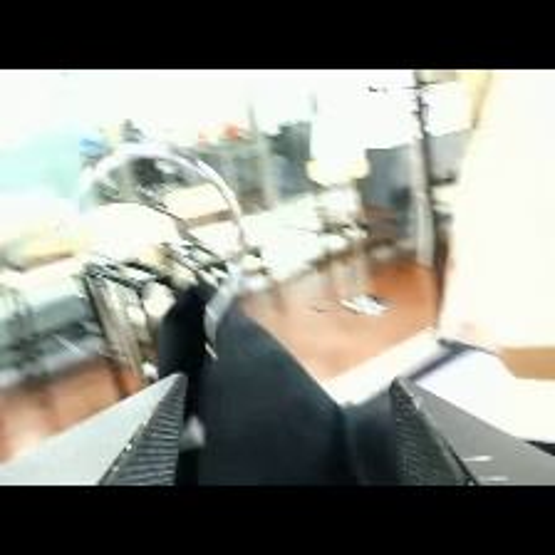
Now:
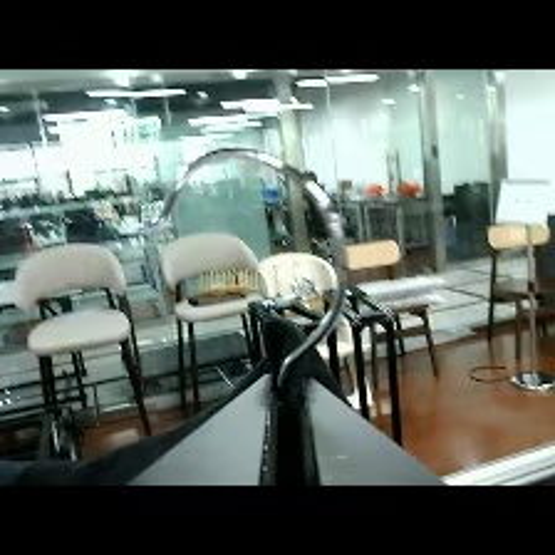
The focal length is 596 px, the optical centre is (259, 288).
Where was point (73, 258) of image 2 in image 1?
out of view
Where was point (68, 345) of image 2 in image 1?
out of view
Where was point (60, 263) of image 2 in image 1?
out of view
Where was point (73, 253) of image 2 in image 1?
out of view
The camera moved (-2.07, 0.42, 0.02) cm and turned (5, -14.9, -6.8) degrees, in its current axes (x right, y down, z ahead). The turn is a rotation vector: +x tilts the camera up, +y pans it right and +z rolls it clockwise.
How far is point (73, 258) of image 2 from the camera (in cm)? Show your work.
In image 1: out of view, so can't triangulate
Depth by eye ≈ 217.2 cm
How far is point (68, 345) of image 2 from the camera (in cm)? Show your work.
In image 1: out of view, so can't triangulate
Depth by eye ≈ 198.7 cm
